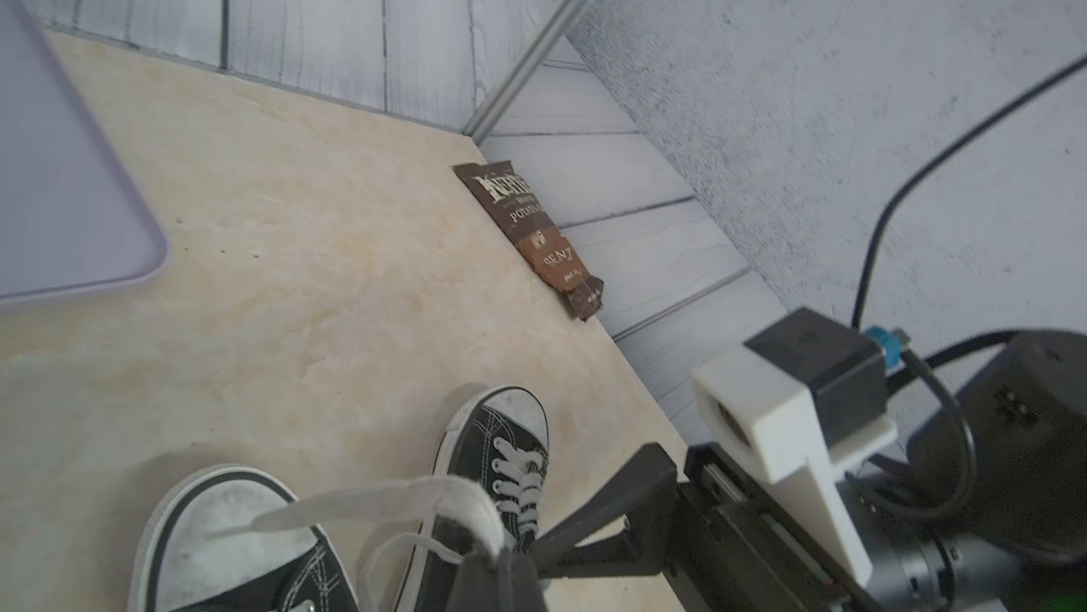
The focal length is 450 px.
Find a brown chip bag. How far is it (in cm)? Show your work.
Pixel: (499, 189)
Edge pixels: (480, 164), (597, 309)
Size in the image = sqrt((597 - 480)^2 + (309 - 164)^2) = 186 px
Real size ≈ 27.3 cm
Depth = focal length * real size / size in the image = 450 * 27.3 / 186 = 66.0 cm
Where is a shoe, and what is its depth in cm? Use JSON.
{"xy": [242, 600], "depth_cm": 19.4}
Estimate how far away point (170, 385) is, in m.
0.25
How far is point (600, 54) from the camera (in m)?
0.71
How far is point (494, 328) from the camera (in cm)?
50.2
